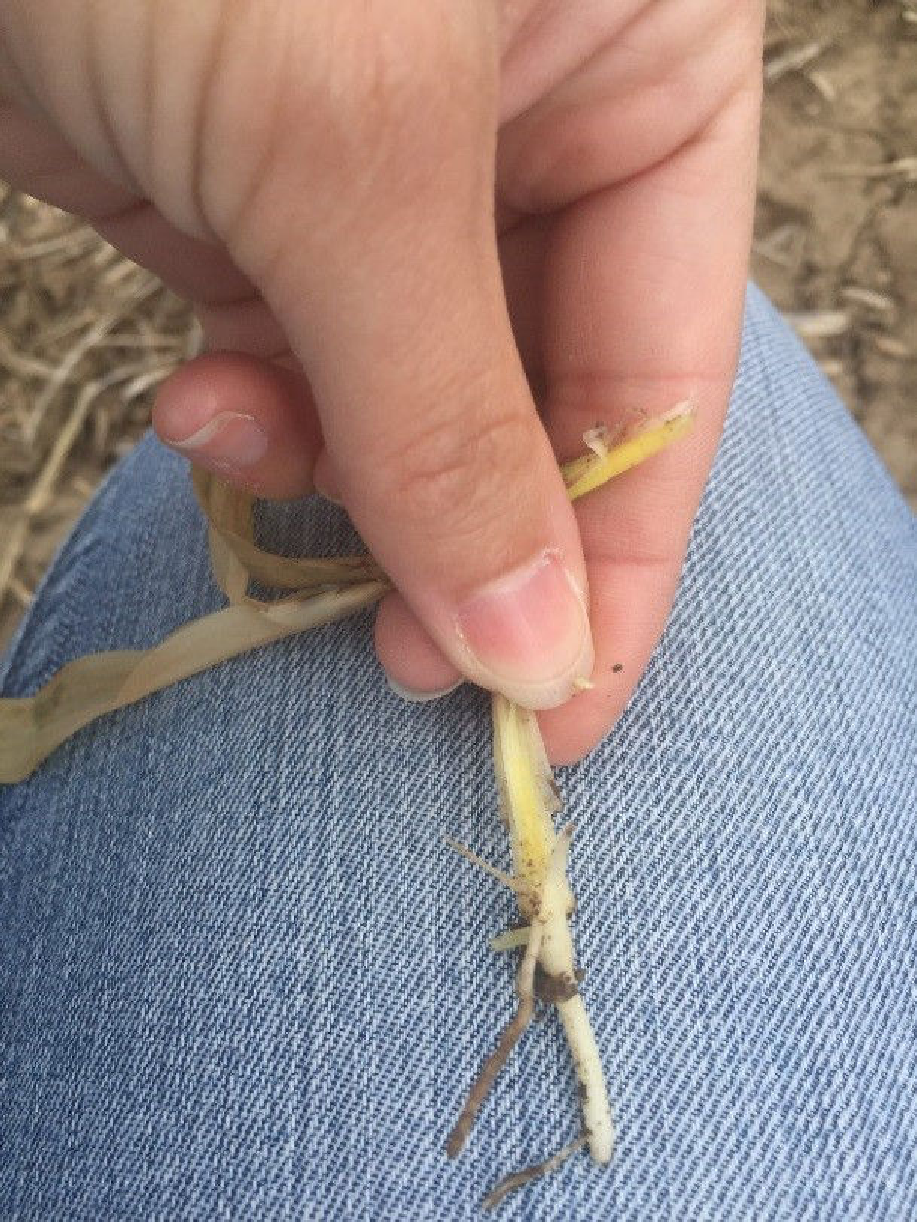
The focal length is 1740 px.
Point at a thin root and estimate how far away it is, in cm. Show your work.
Position in the image: (500, 1048)
Opposite edges: (452, 1156), (539, 924)
Size in pixels = √((539 - 452)² + (1156 - 924)²) = 248 px
True size ≈ 2.9 cm
Depth = focal length × true size / size in pixels = 1740 × 2.9 / 248 = 20.3 cm
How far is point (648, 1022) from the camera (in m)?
0.207
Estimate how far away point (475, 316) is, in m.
0.189
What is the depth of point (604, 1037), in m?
0.206
